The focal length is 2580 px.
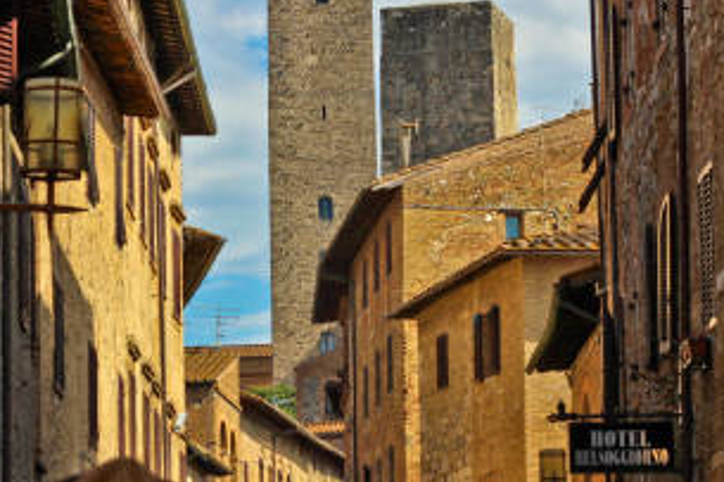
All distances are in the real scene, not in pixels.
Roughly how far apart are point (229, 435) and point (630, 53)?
33.9m

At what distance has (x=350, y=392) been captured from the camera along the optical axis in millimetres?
56693

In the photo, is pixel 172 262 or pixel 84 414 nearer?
pixel 84 414

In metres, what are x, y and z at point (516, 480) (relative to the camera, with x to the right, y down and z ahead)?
(2.41, 3.74, 40.33)

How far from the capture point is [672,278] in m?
21.7

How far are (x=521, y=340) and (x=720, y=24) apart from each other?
21707 millimetres

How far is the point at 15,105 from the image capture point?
23.3 meters

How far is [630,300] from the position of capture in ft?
82.5

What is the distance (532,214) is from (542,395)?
30.8 ft

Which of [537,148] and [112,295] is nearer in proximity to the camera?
[112,295]

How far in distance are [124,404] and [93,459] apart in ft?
11.9

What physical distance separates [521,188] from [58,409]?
24.2 meters

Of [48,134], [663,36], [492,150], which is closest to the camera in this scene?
[48,134]

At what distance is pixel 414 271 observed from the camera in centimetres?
4871

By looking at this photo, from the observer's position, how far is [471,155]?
161 ft

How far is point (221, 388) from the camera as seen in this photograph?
187ft

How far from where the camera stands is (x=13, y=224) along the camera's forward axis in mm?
22667

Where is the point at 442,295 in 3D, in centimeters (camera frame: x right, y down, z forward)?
(141, 95, 4506)

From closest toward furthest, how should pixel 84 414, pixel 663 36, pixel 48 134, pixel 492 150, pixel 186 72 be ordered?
1. pixel 48 134
2. pixel 663 36
3. pixel 84 414
4. pixel 186 72
5. pixel 492 150

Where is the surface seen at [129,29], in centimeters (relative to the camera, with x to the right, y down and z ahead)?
(-255, -232, 2826)

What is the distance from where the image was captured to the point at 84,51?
94.0ft

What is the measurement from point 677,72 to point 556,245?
19.3 m

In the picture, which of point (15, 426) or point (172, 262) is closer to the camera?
point (15, 426)
